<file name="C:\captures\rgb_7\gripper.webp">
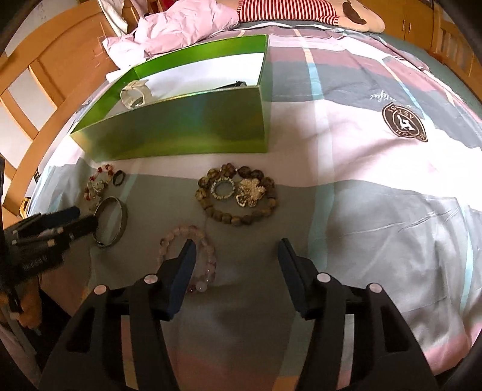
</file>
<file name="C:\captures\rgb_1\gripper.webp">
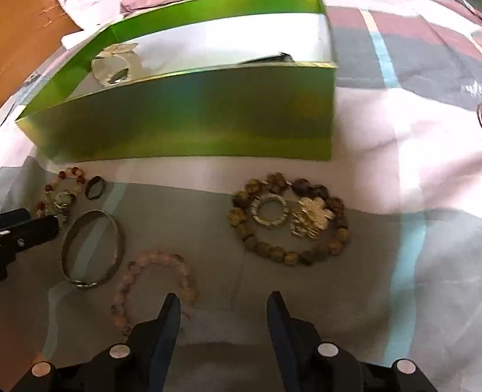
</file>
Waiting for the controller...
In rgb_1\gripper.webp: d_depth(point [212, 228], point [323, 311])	39 mm
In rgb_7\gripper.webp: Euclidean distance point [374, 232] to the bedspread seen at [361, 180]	48 mm
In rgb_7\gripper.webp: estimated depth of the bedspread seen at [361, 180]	136 mm
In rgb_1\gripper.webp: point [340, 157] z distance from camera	172 mm
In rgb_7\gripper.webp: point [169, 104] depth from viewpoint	131 mm
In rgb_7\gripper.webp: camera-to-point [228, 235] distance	140 mm
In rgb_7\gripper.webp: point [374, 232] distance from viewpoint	115 mm
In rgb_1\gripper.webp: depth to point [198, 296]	137 mm
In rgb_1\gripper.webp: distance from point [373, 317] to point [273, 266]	60 mm
